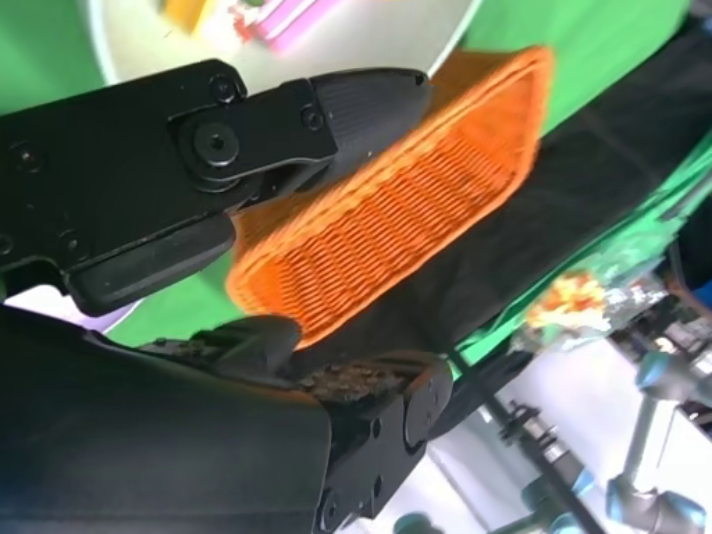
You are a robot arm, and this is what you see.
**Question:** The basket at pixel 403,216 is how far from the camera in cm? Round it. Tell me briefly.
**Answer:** Close to 52 cm.

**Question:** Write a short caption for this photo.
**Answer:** Robot gripper beside a woven basket

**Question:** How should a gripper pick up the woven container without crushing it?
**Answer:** Pinch one rim gently

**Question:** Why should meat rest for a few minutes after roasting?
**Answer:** Resting helps the meat hold on to its juices when it is cut.

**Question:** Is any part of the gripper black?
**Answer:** Yes, the gripper's jaws are black.

